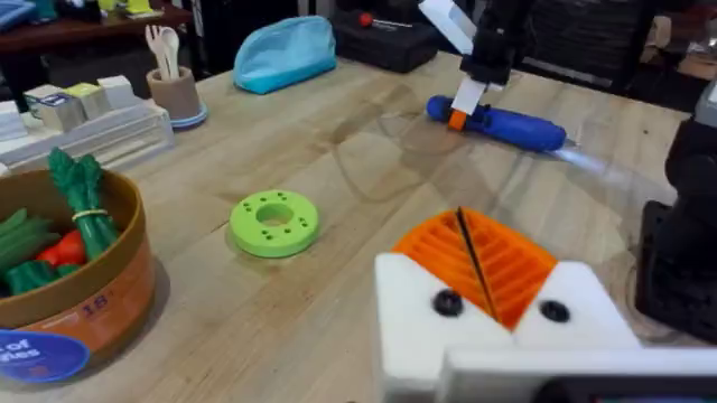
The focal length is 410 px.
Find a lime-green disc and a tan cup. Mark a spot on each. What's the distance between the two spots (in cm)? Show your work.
Lime-green disc: pixel (275, 216), depth: about 43.1 cm
Tan cup: pixel (175, 95), depth: about 54.5 cm
Gap in the image plane: about 22.2 cm
Depth gap = 54.5 - 43.1 = 11.4 cm
Straight-line distance = sqrt(gap in the image plane^2 + depth gap^2) = sqrt(22.2^2 + 11.4^2) = 25.0 cm
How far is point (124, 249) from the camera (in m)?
0.265
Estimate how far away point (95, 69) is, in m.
2.256
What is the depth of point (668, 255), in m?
0.411
